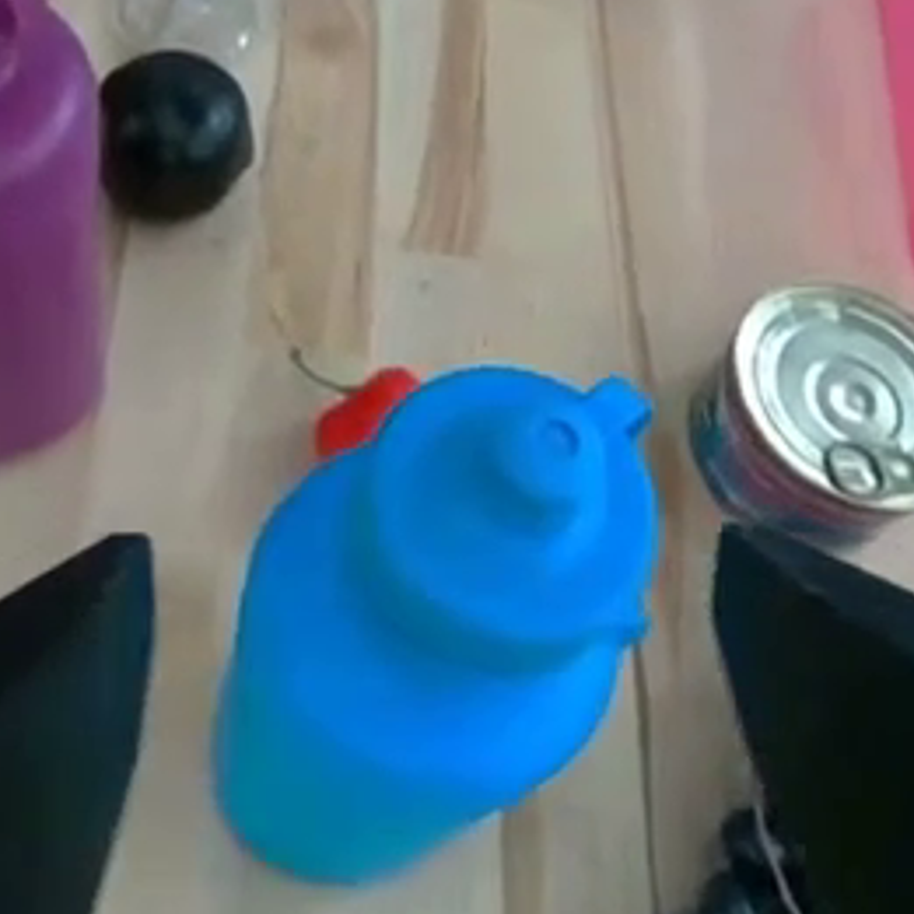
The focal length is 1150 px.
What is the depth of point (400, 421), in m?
0.18
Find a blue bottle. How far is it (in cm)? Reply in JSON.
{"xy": [453, 551], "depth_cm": 16.8}
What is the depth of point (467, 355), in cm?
40.3
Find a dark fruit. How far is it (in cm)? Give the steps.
Position in the image: (173, 106)
Endpoints: (178, 54), (178, 218)
Size in pixels = 218 - 54 = 164 px
Physical size ≈ 5.5 cm
Distance = focal length * physical size / size in pixels = 1150 * 5.5 / 164 = 38.6 cm
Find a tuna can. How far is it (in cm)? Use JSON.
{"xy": [835, 418], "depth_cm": 36.7}
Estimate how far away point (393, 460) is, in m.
0.17
